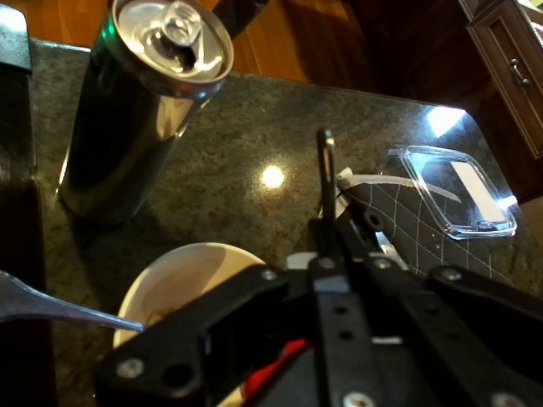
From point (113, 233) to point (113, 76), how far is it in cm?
14.2

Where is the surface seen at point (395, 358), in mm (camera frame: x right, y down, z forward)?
(27, 34, 91)

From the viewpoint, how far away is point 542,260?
57.1cm

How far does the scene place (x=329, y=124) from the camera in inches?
18.35

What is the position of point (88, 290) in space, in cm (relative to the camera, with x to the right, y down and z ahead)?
(-11.8, 5.6, 26.2)

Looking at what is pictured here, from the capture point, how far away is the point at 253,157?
1.269ft

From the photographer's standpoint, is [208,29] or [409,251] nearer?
[208,29]

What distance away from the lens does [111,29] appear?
0.166 meters

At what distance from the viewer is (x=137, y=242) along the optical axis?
0.292 m

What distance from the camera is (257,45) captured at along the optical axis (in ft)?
5.736

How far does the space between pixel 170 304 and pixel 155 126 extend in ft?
0.396

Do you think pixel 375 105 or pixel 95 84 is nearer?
pixel 95 84

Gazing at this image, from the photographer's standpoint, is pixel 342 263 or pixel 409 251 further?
pixel 409 251

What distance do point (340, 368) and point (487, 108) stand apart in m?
1.826

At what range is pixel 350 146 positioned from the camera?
1.544 feet

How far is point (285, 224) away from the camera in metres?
0.376

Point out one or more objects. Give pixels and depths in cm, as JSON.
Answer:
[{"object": "silver metal handle", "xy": [15, 302], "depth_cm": 11.3}, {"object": "round cream-lined bowl", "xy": [193, 271], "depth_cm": 25.0}]

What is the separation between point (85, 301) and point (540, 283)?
1.788 ft
